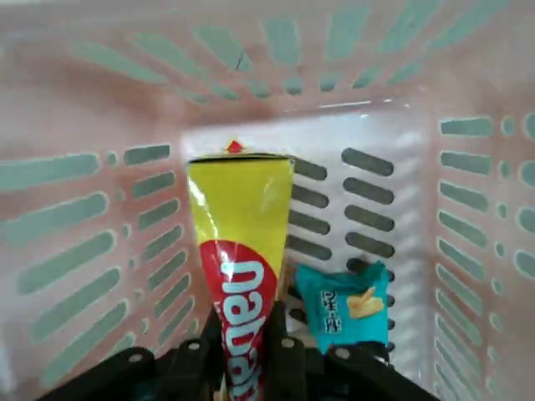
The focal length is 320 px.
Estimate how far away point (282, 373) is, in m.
0.089
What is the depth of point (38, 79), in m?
0.089
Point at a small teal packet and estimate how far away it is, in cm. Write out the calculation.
Location: (333, 323)
Edges: (305, 309), (386, 306)
Span in the image = √((386 − 305)² + (309 − 306)²) = 81 px
Real span ≈ 4.7 cm
Depth = focal length × real span ÷ span in the image = 320 × 4.7 ÷ 81 = 18.6 cm
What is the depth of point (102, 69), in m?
0.099
